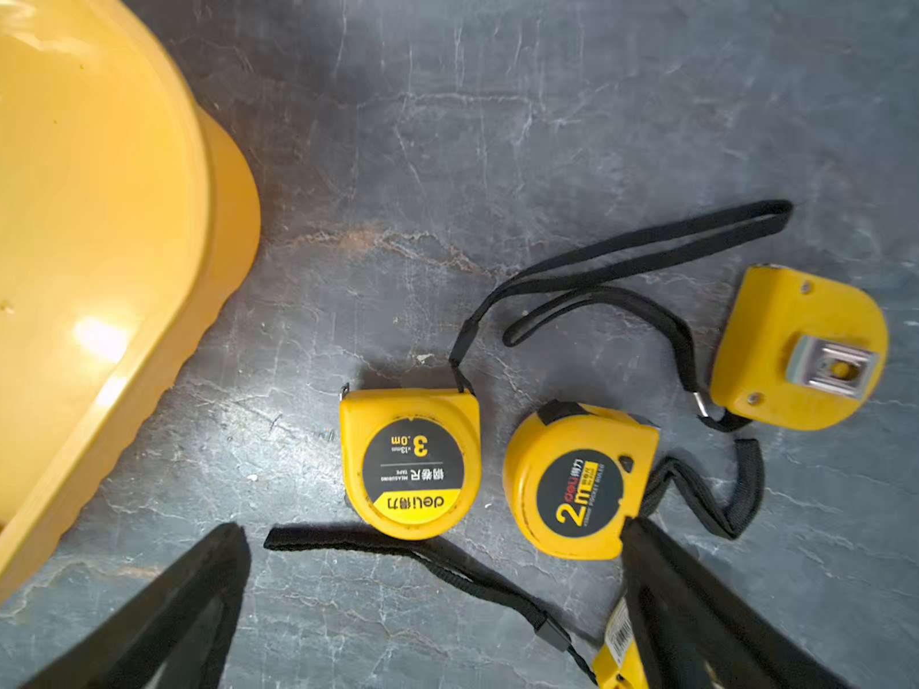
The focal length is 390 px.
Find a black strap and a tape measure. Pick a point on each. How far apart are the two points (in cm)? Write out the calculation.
Black strap: at (479, 582), depth ≈ 18.4 cm
Tape measure: at (410, 434), depth ≈ 14.6 cm
Offset across the image ≈ 8.1 cm
Depth offset = 18.4 - 14.6 = 3.8 cm
Distance = sqrt(offset across the image^2 + depth offset^2) = sqrt(8.1^2 + 3.8^2) = 8.9 cm
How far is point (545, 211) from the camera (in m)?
0.164
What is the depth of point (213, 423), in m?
0.174
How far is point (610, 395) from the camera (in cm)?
17.6
